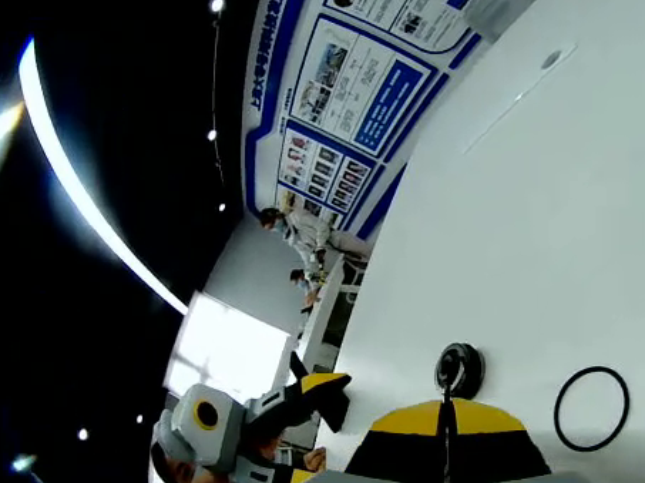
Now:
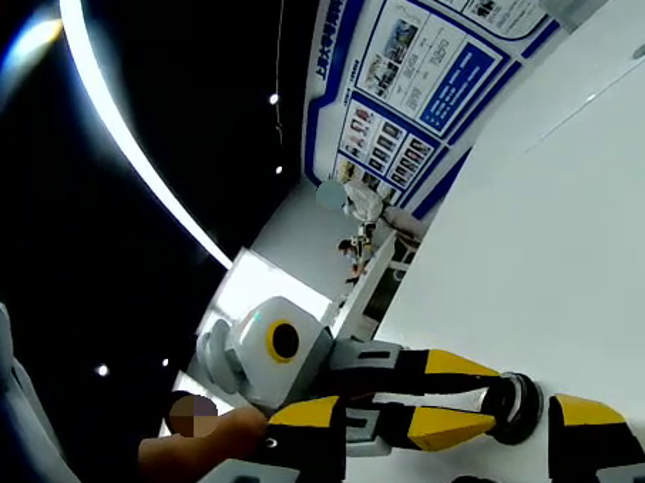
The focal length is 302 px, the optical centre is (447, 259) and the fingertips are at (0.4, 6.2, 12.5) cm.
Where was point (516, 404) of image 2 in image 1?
[459, 372]
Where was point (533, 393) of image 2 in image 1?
[475, 359]
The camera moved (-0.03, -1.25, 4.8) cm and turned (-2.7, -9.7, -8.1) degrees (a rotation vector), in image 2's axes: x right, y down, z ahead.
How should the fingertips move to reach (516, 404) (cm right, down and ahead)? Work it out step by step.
Same point in image 1: (459, 372)
Lens distortion: too large to triangulate
Depth by eye ≈ 14.8 cm
Right of the camera ≈ 3.8 cm
Down from the camera ≈ 7.9 cm
From the fingertips = (right, down, depth) - fingertips = (3.8, 7.9, 14.8) - (0.4, 6.2, 12.5) = (3.4, 1.7, 2.3) cm
Between the fingers? no
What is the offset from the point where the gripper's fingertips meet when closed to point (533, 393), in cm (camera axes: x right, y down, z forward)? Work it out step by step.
Same point in image 1: (475, 359)
Lens distortion: too large to triangulate
Depth by eye ≈ 15.2 cm
Right of the camera ≈ 4.8 cm
Down from the camera ≈ 7.5 cm
From the fingertips = (right, down, depth) - fingertips = (4.8, 7.5, 15.2) - (0.4, 6.2, 12.5) = (4.4, 1.3, 2.7) cm
Between the fingers? no
